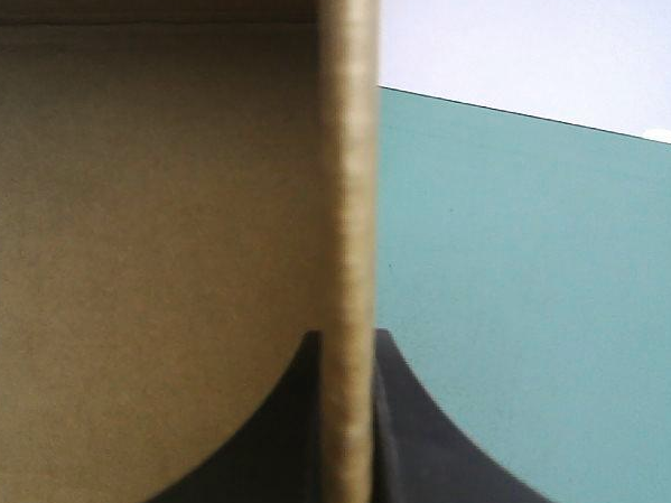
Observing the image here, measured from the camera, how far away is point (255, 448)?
2.99 inches

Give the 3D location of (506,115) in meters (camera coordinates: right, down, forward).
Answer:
(0.187, -0.148, 0.599)

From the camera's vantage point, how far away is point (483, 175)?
22.32 inches

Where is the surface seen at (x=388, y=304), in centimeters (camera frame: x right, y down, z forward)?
(4.8, 4.8, 50.8)

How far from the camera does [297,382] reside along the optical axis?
3.75 inches

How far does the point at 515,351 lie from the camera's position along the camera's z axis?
1.594 feet

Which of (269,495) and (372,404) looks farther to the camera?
(372,404)

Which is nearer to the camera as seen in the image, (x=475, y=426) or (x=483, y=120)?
(x=475, y=426)

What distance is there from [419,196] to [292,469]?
50.2 cm

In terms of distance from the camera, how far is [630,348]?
48.3cm

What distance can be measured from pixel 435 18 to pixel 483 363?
0.392 metres

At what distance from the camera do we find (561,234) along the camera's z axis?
53.4cm

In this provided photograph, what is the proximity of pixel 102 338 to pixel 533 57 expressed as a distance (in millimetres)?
587

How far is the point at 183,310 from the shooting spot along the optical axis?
15.5 cm

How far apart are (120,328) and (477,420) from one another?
0.369m

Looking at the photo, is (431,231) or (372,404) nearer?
(372,404)

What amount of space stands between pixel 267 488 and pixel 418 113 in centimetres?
57.6

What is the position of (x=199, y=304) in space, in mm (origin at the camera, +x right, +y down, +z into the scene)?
(-37, 14, 155)

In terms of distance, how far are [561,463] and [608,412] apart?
0.059 m

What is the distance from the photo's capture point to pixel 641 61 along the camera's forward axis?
0.596 metres

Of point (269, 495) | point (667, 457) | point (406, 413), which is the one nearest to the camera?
point (269, 495)

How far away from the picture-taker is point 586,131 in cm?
58.7

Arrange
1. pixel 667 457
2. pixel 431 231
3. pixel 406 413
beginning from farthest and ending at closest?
pixel 431 231 → pixel 667 457 → pixel 406 413
